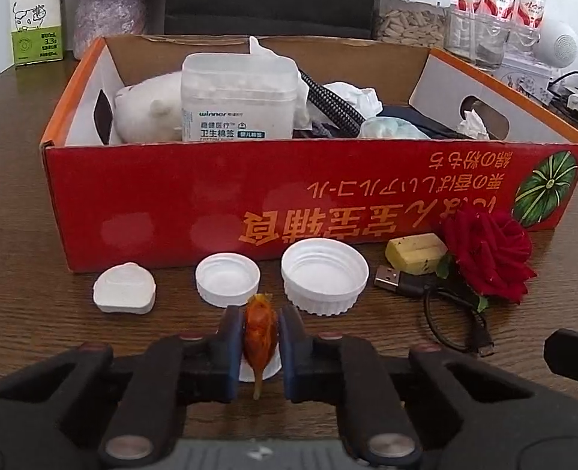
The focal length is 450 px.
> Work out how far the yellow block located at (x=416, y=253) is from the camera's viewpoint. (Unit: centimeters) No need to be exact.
About 24 centimeters
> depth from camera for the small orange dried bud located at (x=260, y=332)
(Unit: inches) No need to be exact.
About 5 inches
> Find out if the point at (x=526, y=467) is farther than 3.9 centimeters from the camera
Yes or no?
Yes
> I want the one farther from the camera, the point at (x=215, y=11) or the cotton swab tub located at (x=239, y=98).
The point at (x=215, y=11)
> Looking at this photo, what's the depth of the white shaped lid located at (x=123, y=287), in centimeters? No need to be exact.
About 19 centimeters
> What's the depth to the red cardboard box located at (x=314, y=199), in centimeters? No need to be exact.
About 21 centimeters
